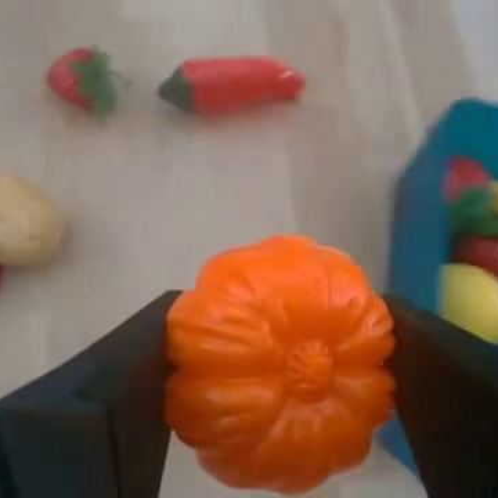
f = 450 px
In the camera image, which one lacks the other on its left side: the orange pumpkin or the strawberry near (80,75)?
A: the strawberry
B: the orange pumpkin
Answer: A
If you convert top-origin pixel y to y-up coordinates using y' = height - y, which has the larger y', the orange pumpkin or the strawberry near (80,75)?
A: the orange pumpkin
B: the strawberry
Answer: B
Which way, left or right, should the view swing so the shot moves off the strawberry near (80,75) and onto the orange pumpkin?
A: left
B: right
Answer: B
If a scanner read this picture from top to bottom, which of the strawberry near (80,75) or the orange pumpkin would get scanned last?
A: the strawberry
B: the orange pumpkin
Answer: B
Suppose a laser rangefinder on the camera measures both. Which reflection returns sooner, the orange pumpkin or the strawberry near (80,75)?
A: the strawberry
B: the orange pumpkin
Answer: B
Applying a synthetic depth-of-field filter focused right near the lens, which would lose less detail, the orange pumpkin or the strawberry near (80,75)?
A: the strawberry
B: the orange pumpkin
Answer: B
